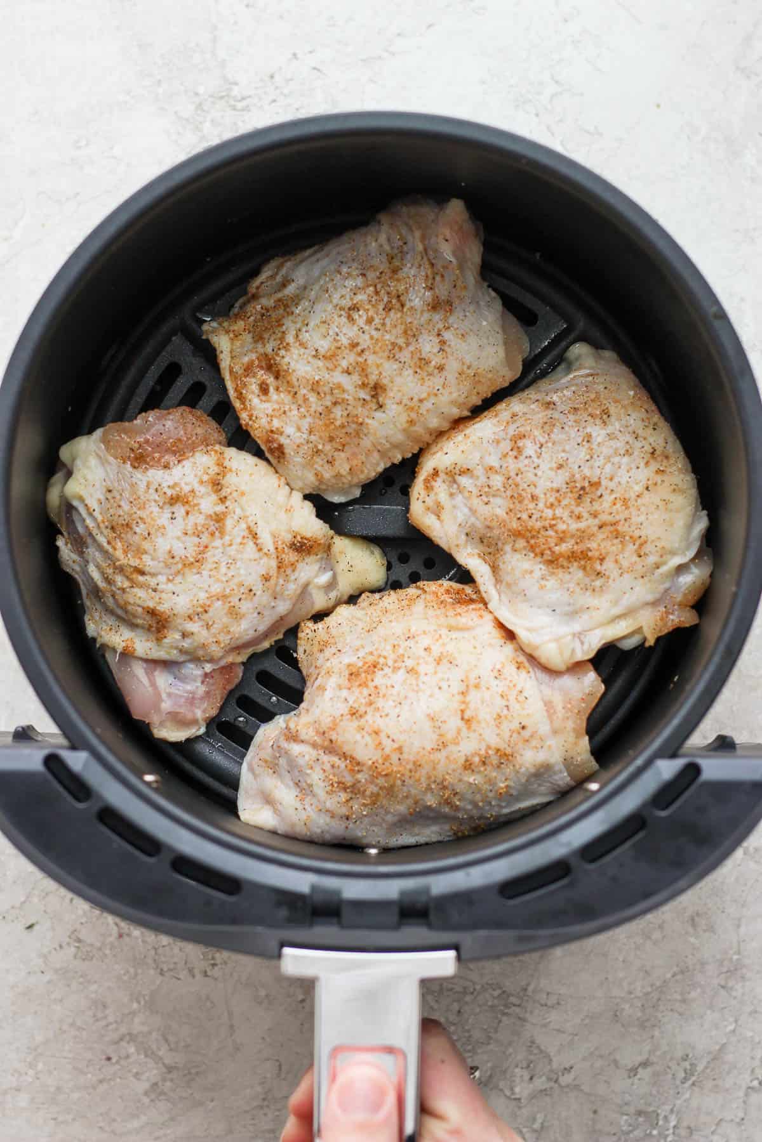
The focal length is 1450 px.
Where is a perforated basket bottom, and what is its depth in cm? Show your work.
Pixel: (383, 504)
Edge pixels: (168, 755), (493, 234)
Span in pixels = sqrt((493 - 168)**2 + (755 - 234)**2) = 614 px
Physical span ~ 19.0 cm
Distance = focal length * physical span / span in pixels = 1450 * 19.0 / 614 = 44.9 cm
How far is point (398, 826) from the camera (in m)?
0.42
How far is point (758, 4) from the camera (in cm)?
45.9
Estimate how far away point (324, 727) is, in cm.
41.4
